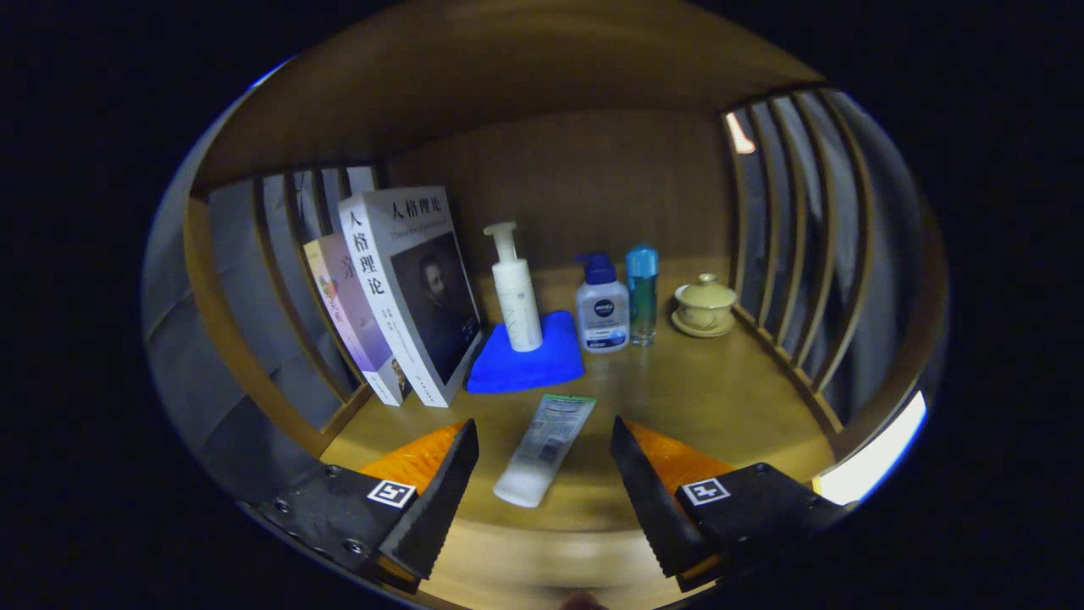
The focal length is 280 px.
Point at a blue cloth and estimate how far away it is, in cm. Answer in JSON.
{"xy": [510, 371], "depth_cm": 28.1}
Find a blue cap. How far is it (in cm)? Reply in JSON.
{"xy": [641, 259], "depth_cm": 25.2}
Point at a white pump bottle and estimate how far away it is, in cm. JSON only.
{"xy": [510, 268], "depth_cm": 27.4}
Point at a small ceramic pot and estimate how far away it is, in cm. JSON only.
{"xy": [705, 297], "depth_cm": 28.0}
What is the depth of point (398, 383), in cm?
27.7
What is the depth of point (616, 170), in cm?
29.2
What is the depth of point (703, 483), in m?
0.066
